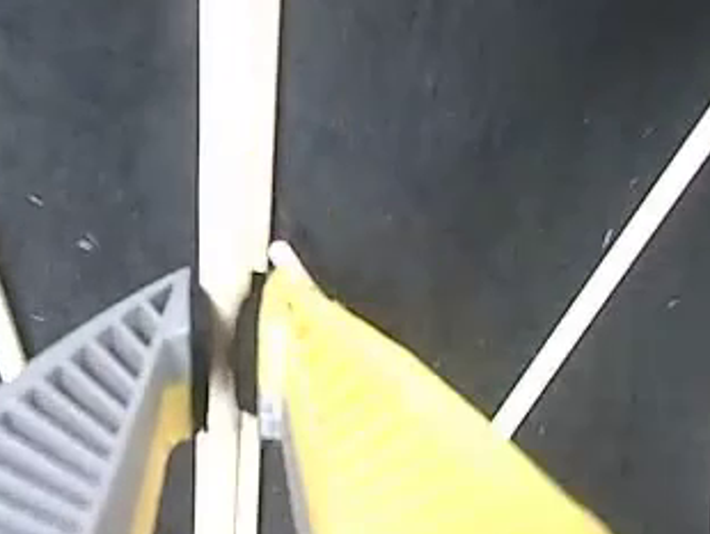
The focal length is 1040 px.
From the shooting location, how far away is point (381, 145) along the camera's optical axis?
0.243m

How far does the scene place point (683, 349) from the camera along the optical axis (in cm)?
25.8

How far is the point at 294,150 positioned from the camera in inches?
9.59

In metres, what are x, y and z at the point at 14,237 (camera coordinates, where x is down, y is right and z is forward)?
(-0.007, -0.083, 0.249)

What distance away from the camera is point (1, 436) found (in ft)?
0.332

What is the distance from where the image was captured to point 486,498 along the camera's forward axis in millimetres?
97

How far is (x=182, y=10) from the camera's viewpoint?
9.17 inches

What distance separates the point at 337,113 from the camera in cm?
24.1

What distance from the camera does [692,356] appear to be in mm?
259

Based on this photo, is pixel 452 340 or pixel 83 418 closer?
pixel 83 418

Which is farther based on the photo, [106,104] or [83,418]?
[106,104]

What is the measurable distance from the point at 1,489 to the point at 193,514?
176 mm

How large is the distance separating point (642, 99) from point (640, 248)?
3.5 cm

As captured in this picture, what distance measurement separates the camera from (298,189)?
247 mm

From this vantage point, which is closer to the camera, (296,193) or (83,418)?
(83,418)

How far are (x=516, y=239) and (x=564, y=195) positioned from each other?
0.015 metres

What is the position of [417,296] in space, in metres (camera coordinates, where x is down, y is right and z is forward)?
(0.007, 0.015, 0.255)

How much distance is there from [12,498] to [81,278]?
0.538 ft

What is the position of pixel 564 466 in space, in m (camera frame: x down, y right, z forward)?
(0.048, 0.051, 0.268)
